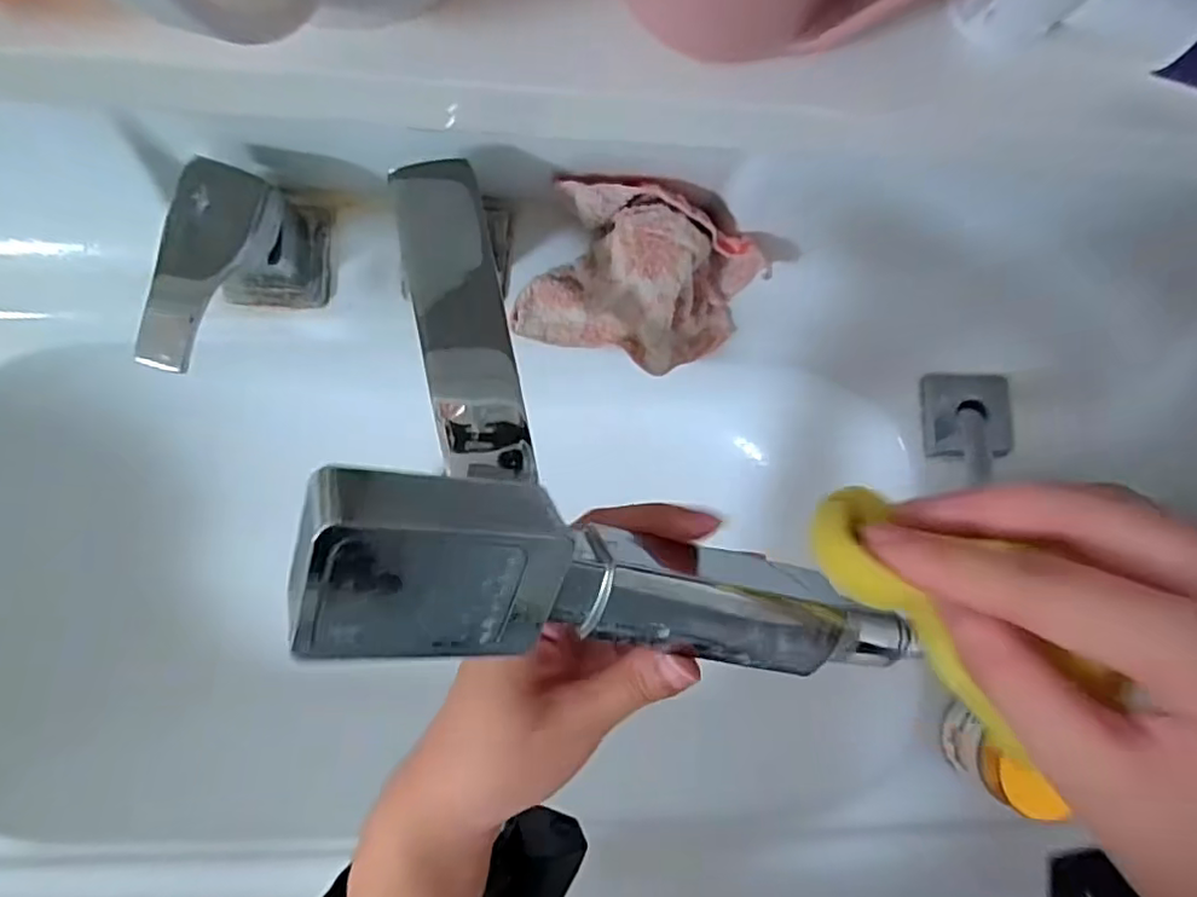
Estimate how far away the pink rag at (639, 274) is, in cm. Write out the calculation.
Edges: (555, 184), (759, 245)
True size ≈ 12.9 cm
Apparent size = √((759 − 555)² + (245 − 184)²) = 213 px
Focal length ≈ 670 px
Distance = focal length × true size ÷ apparent size = 670 × 12.9 ÷ 213 = 40.6 cm
